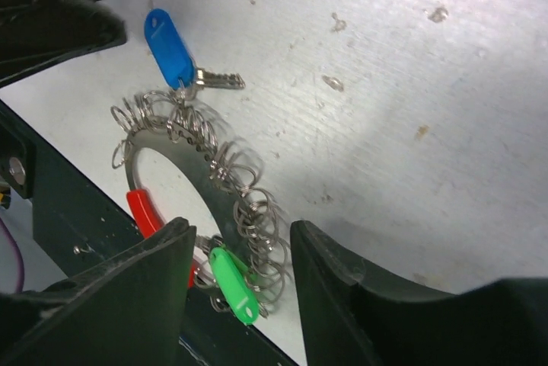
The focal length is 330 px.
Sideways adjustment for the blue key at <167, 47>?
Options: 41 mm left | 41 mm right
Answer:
41 mm left
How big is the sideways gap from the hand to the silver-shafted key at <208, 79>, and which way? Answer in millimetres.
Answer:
18 mm left.
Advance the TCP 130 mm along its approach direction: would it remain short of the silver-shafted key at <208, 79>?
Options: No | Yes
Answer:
No
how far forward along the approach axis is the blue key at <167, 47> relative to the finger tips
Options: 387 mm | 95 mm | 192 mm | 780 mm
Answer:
95 mm
